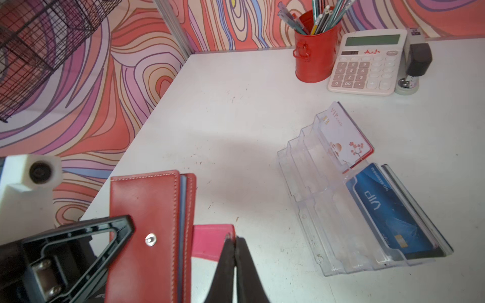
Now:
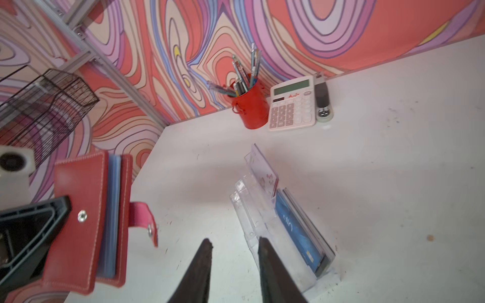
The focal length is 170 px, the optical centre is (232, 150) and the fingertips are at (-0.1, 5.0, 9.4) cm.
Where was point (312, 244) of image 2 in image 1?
[421, 234]
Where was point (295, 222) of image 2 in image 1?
[392, 204]
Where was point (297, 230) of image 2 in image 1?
[391, 212]
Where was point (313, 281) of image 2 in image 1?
[382, 260]
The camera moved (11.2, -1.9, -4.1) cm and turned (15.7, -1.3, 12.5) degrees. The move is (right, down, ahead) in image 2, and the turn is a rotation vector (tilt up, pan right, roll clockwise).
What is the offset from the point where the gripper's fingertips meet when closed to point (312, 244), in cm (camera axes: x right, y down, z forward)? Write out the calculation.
In image 1: (421, 234)
Lens distortion: small
Without the rotation = (421, 234) rotated by (-15.7, 1.3, -12.5) degrees = (484, 249)
Disparity in x = 484 − 312 = 172 px
Pixels from centre = 484 − 232 = 252 px
Depth = (focal length × move right − pixels from centre × move ahead) / disparity = (170 × 11.2 − 252 × (-4.1)) / 172 = (1904 − (-1033.2)) / 172 = 2937.2 / 172 = 17.1 cm
Right of the camera ≈ 8.1 cm
Down from the camera ≈ 8.9 cm
Offset = (right, down, depth) − fingertips = (8.1, 8.9, 17.1) − (-0.1, 5.0, 9.4) = (8.2, 3.9, 7.7) cm
Between the fingers? no
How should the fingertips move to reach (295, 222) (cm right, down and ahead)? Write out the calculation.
In image 1: (392, 204)
Lens distortion: small
Without the rotation = (392, 204) rotated by (-15.7, 1.3, -12.5) degrees = (432, 219)
Disparity in x = 432 − 295 = 137 px
Pixels from centre = 432 − 232 = 200 px
Depth = (focal length × move right − pixels from centre × move ahead) / disparity = (170 × 11.2 − 200 × (-4.1)) / 137 = (1904 − (-820)) / 137 = 2724 / 137 = 19.9 cm
Right of the camera ≈ 7.4 cm
Down from the camera ≈ 7.9 cm
Offset = (right, down, depth) − fingertips = (7.4, 7.9, 19.9) − (-0.1, 5.0, 9.4) = (7.5, 2.9, 10.5) cm
Between the fingers? no
